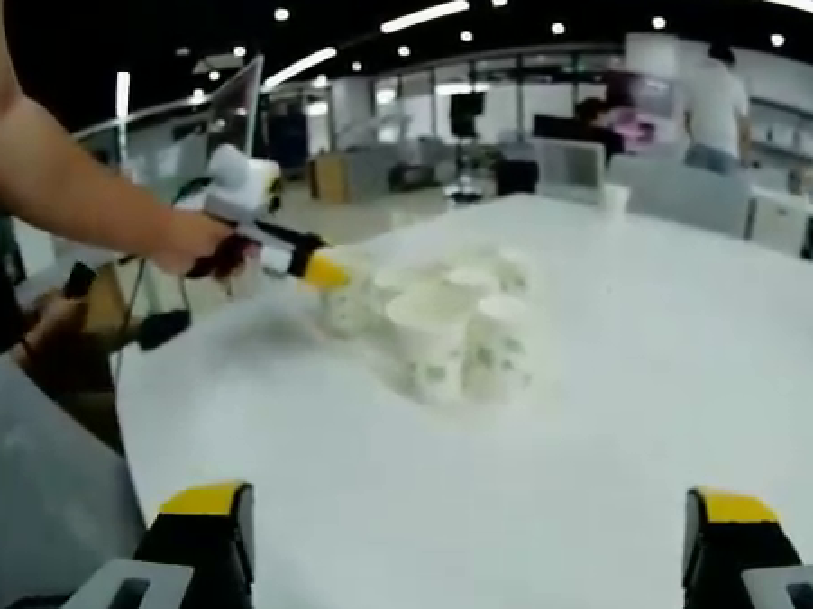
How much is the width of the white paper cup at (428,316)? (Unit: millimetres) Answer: 58 mm
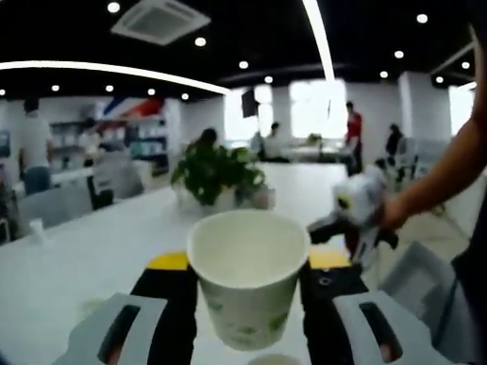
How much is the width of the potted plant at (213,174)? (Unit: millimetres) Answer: 243 mm
